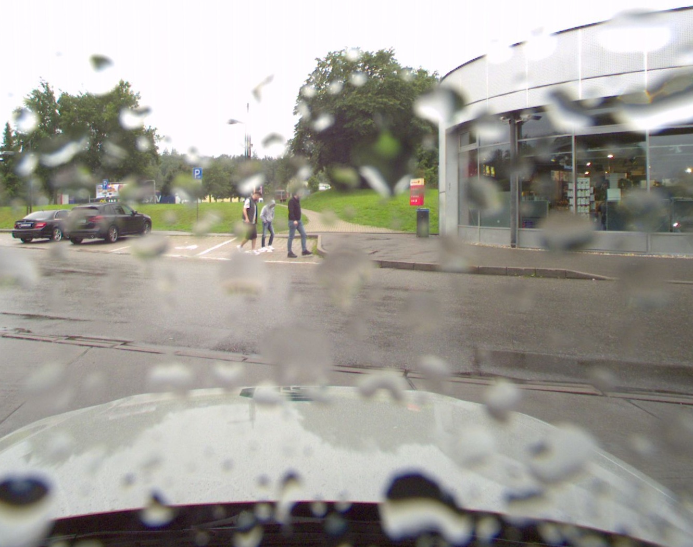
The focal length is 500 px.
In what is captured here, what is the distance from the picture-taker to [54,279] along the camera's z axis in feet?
31.2

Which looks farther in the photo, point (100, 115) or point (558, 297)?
point (100, 115)

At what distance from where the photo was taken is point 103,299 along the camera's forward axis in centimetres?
754

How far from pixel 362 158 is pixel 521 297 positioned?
38458 millimetres

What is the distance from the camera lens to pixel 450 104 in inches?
644

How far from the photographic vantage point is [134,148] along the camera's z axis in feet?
159

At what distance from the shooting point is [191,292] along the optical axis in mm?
8334

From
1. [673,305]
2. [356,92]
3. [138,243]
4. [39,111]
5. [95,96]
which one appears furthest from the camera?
[95,96]

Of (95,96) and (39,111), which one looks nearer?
(39,111)

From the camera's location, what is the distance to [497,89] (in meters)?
14.1

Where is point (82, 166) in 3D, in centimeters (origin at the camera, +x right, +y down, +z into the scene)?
(-2858, -1113, 5032)

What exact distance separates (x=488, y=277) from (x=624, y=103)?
611 centimetres

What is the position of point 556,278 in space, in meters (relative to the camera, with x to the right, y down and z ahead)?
(3.79, 0.02, 10.09)

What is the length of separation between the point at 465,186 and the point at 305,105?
2763 centimetres

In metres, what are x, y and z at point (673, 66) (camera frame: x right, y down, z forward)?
(7.13, -4.53, 11.71)

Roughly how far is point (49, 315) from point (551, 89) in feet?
40.5

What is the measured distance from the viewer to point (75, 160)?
4602 cm

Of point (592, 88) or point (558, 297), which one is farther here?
point (592, 88)

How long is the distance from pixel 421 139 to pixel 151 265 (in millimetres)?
34129

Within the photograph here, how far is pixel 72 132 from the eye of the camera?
45594mm

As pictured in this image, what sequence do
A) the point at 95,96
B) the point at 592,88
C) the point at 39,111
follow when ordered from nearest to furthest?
the point at 592,88
the point at 39,111
the point at 95,96

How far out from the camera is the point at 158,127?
50964 millimetres

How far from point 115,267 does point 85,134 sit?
4920cm
